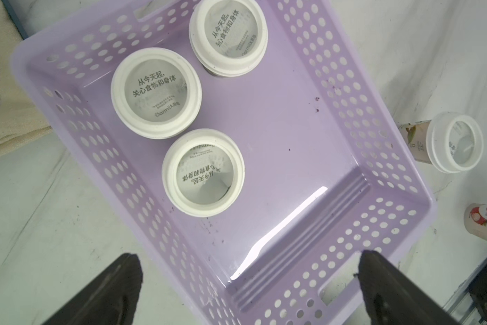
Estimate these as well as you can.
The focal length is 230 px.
In standard image coordinates, is the x value of the white-lidded yogurt cup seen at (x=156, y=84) less than half the image width?
Yes
Was the camera aimed too far right to have the white-lidded yogurt cup centred?
Yes
